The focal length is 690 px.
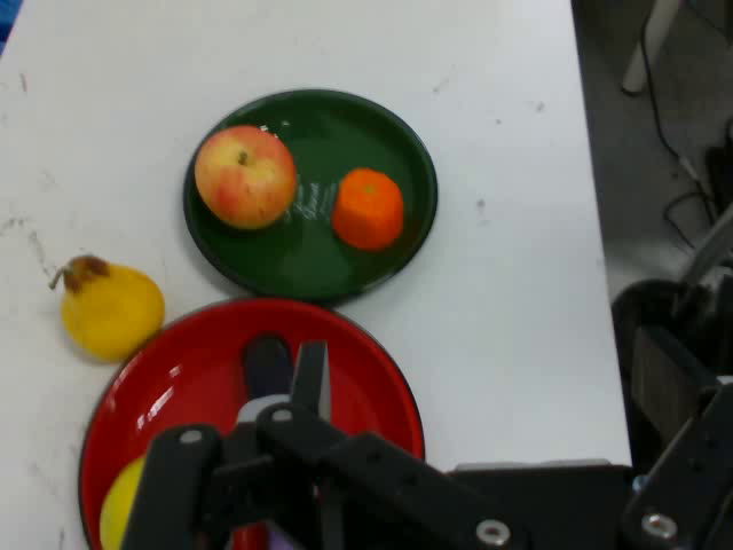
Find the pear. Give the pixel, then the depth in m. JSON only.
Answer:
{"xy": [109, 311], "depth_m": 0.507}

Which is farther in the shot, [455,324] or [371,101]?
[371,101]

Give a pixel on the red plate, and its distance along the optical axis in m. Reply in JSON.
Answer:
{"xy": [378, 377], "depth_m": 0.527}

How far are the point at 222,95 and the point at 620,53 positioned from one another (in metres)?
1.398

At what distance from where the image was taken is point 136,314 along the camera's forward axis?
517 mm

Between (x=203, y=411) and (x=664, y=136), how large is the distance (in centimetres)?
145.5

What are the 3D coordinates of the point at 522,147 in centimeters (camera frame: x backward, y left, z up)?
(-67.0, -15.0, 12.2)

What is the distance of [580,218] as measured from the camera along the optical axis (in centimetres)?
63.4

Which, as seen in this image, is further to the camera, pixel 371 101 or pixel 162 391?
pixel 371 101

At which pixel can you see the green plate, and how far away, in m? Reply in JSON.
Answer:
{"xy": [276, 276], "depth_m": 0.588}

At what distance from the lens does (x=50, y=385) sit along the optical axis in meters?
0.543

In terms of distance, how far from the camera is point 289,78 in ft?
2.292

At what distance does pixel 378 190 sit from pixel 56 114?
33.0cm

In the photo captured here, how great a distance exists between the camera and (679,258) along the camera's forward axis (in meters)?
1.494

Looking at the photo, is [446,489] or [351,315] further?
[351,315]

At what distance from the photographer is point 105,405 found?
50.0 cm

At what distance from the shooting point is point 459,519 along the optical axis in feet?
0.312

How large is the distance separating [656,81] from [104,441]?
164.0cm

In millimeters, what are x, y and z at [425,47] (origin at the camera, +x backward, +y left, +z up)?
(-725, -61, 236)

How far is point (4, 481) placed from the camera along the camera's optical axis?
50.7 centimetres
